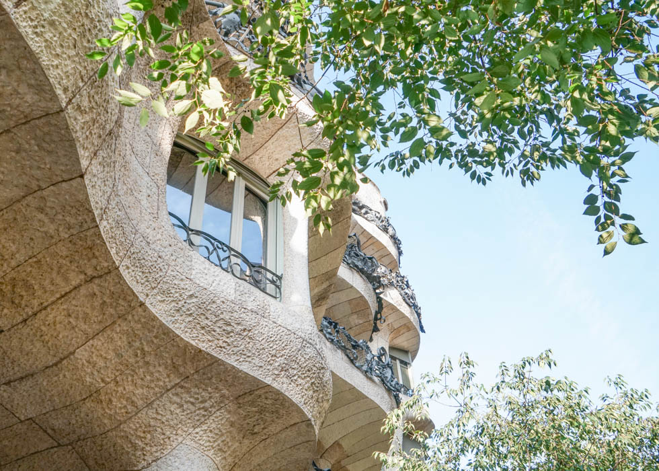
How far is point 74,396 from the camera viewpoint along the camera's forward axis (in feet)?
14.5

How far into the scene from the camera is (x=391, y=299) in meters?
16.1

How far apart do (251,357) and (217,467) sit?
98cm

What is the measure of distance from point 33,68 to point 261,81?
133 centimetres

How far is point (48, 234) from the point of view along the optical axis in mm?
3787

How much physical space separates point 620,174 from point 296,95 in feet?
13.6

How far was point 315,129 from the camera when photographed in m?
7.29

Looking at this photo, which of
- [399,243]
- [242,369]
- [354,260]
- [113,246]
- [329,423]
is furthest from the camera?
[399,243]

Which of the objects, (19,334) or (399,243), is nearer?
(19,334)

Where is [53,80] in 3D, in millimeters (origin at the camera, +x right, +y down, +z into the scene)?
(-1424, -799, 3129)

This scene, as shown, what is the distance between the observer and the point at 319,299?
9180 millimetres

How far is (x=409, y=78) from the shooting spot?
455 centimetres

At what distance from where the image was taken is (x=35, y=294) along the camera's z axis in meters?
3.97

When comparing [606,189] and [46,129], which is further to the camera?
[606,189]

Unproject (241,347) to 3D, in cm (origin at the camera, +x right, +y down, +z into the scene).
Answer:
(-72, 91, 494)

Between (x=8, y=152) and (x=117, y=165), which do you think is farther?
(x=117, y=165)

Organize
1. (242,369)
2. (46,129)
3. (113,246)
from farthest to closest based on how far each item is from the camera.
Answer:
(242,369), (113,246), (46,129)

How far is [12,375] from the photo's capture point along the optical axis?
4207 mm

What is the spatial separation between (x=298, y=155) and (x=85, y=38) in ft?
4.69

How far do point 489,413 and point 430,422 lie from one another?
7.16 meters

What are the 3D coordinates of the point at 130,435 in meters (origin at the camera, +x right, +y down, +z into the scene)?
(-1.53, 1.54, 4.68)

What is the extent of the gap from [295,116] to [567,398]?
593 cm

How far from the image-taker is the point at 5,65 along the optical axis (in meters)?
2.99
